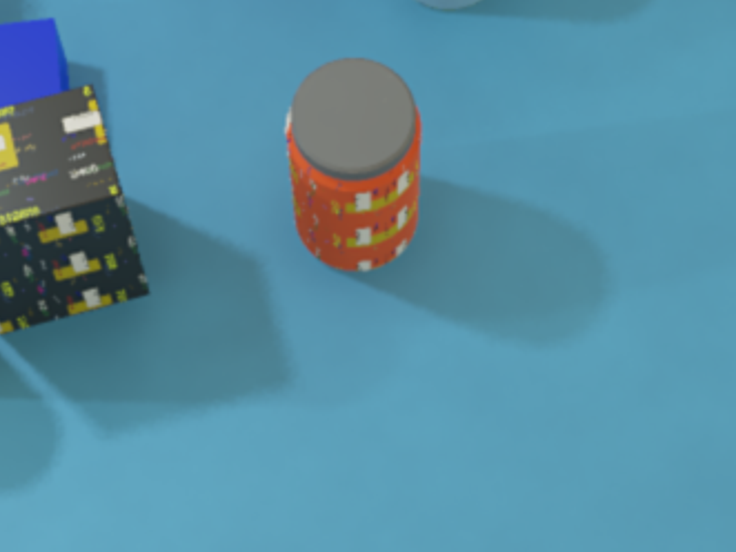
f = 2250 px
Query: How far away does the spot at [52, 317] sit from the point where this was shot?
Result: 1.27 m
Query: The spot at [392, 41]: less than 2 m from camera? Answer yes or no.
Result: yes
Query: Is the spot at [385, 170] further away from the camera than the spot at [312, 50]? Answer yes or no.
Result: no
Query: From the camera, how far is the spot at [141, 310]?
Result: 1.28 m
Query: How far is the spot at [347, 221] from me, looking through this camera?
Result: 1.21 m
Query: Need depth of the spot at [307, 183] from the camera.
Result: 1.18 m
Query: What's the as-the-crow-flies distance from the spot at [52, 317] to the spot at [347, 221]?
Result: 0.19 m
